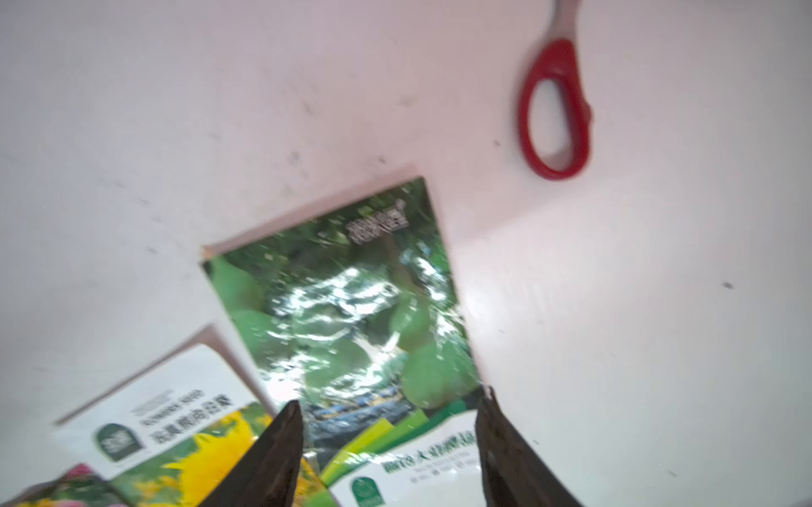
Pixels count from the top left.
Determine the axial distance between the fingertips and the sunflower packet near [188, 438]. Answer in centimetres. Approximately 4.2 cm
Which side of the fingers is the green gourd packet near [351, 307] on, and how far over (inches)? Left 0.9 in
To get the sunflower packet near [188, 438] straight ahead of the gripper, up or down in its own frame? Down
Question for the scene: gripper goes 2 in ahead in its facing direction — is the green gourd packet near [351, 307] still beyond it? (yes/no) Yes
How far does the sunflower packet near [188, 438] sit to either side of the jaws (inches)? Left 4.8 in
